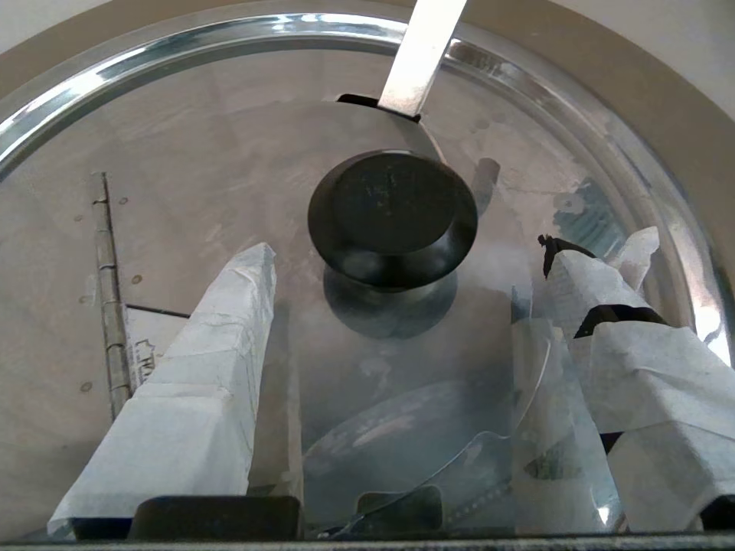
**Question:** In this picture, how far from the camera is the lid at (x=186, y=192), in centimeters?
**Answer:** 16 cm.

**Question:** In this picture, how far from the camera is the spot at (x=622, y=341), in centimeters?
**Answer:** 9 cm.

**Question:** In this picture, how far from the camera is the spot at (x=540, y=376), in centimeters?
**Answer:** 12 cm.

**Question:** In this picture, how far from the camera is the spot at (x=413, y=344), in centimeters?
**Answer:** 13 cm.

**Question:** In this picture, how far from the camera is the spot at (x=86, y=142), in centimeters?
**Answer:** 17 cm.

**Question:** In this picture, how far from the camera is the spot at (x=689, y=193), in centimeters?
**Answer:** 14 cm.

